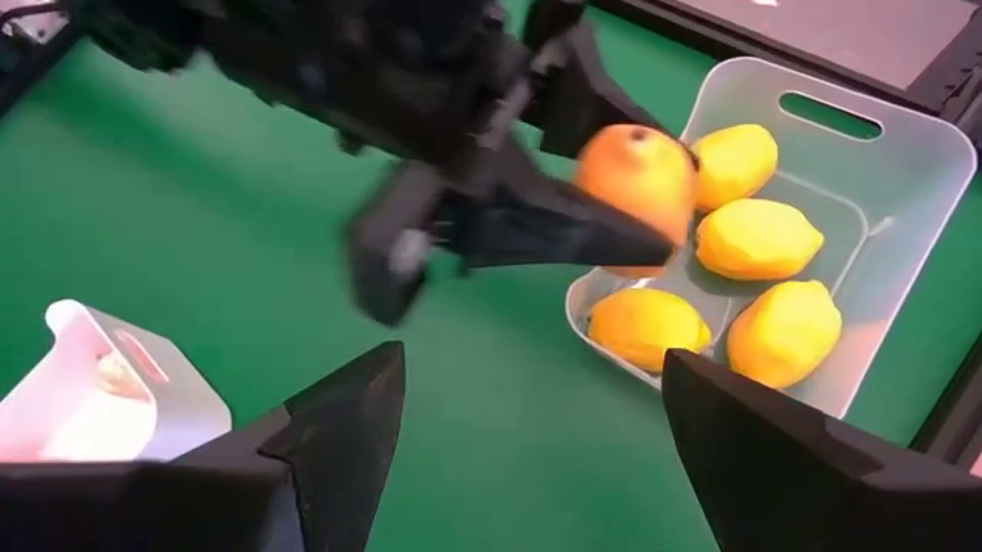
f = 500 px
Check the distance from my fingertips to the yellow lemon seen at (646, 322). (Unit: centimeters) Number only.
18.9
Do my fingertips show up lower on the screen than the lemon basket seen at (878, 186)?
yes
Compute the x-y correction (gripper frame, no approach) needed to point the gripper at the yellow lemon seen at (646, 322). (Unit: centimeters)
right: 7.6 and down: 6.7
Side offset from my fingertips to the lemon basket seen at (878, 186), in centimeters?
right: 22.1
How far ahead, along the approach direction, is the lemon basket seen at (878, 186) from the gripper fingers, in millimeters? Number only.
203
